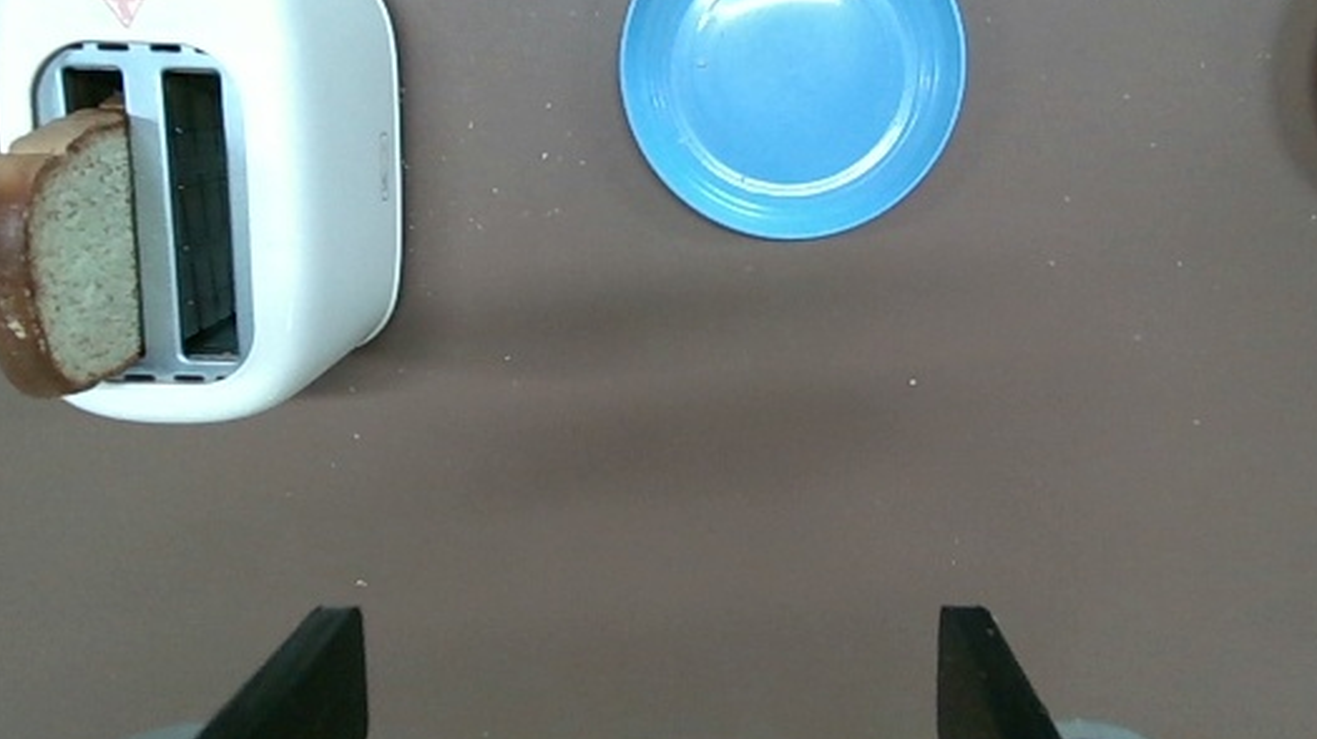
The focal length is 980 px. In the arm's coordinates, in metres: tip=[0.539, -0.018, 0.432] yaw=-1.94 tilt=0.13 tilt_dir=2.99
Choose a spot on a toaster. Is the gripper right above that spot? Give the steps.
Toaster: pixel (242, 46)
Going straight down, the gripper lands at: (680, 208)
Offset right in the image ≈ -0.182 m
Offset up in the image ≈ 0.100 m
Image right, in the arm's axes = (cos(yaw), sin(yaw)) = (cos(-1.94), sin(-1.94)) = (-0.361, -0.933)
Image up, in the arm's axes = (-sin(yaw), cos(yaw)) = (0.933, -0.361)
Move = offset right × image right + offset up × image up = -0.182 × (-0.361, -0.933) + 0.100 × (0.933, -0.361) = (0.159, 0.134) m
Goal = tip + move = (0.539, -0.018) + (0.159, 0.134) = (0.698, 0.116) m
Length of the move = √(0.159² + 0.134²) = 0.208 m
Lined up (within 0.02 m)? 0.208 ≥ 0.02, so no
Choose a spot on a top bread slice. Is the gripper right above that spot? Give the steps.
Top bread slice: pixel (51, 199)
Going straight down, the gripper lands at: (680, 208)
Offset right in the image ≈ -0.234 m
Offset up in the image ≈ 0.045 m
Image right, in the arm's axes = (cos(yaw), sin(yaw)) = (cos(-1.94), sin(-1.94)) = (-0.361, -0.933)
Image up, in the arm's axes = (-sin(yaw), cos(yaw)) = (0.933, -0.361)
Move = offset right × image right + offset up × image up = -0.234 × (-0.361, -0.933) + 0.045 × (0.933, -0.361) = (0.126, 0.202) m
Goal = tip + move = (0.539, -0.018) + (0.126, 0.202) = (0.665, 0.184) m
Length of the move = √(0.126² + 0.202²) = 0.238 m
Lined up (within 0.02 m)? 0.238 ≥ 0.02, so no
